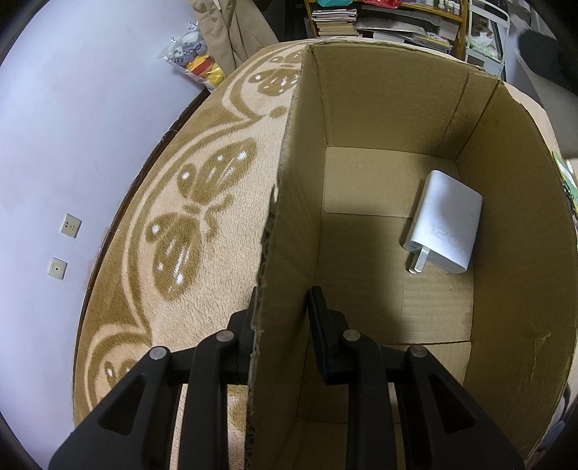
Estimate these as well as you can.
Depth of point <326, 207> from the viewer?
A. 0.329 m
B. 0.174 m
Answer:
B. 0.174 m
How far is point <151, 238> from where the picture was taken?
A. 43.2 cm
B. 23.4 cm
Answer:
B. 23.4 cm
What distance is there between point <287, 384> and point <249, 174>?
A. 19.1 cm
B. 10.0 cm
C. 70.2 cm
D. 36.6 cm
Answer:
A. 19.1 cm
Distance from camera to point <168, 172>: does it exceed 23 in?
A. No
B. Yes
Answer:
A. No
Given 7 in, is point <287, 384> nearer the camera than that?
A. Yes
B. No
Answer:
A. Yes
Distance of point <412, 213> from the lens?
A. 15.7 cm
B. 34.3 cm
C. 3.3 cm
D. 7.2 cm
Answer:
A. 15.7 cm
